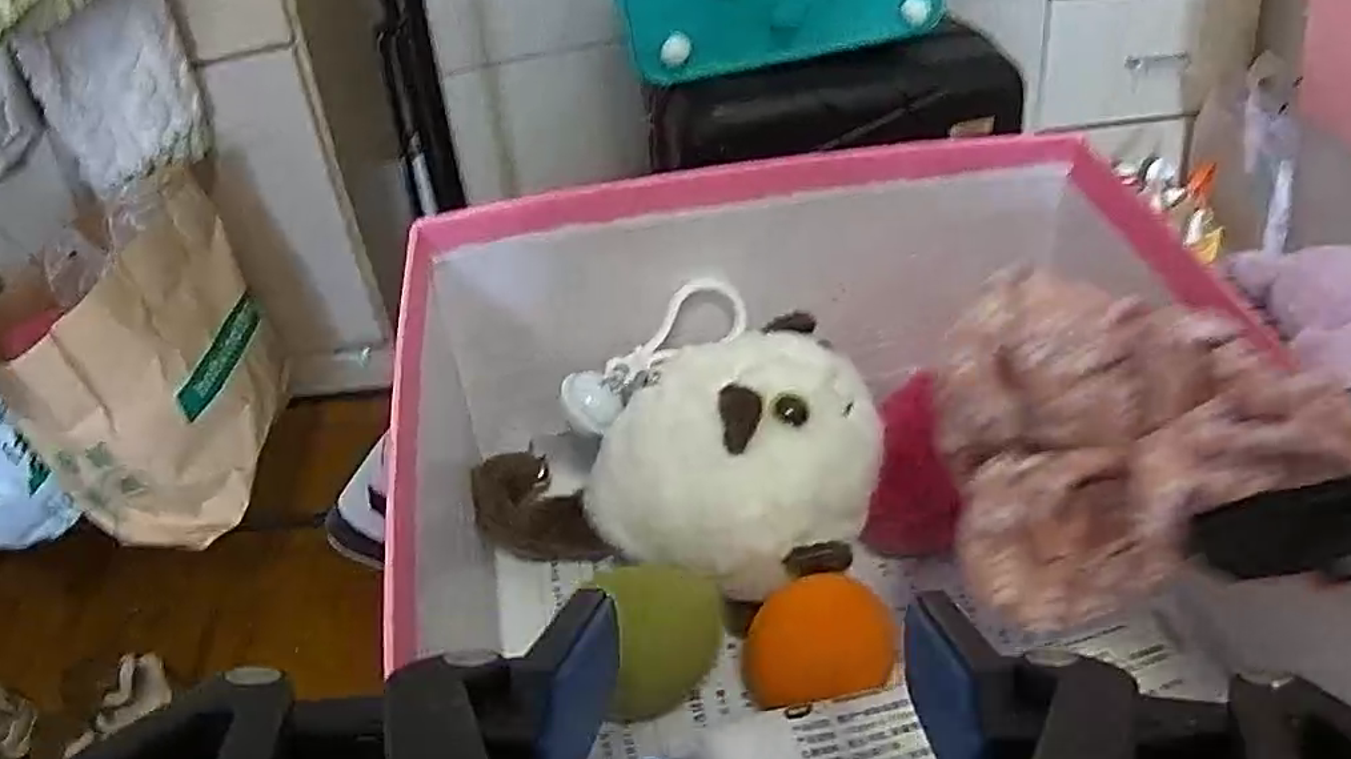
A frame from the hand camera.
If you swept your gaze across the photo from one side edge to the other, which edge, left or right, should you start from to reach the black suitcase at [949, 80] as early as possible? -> Right
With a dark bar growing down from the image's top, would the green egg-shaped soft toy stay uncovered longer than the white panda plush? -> Yes
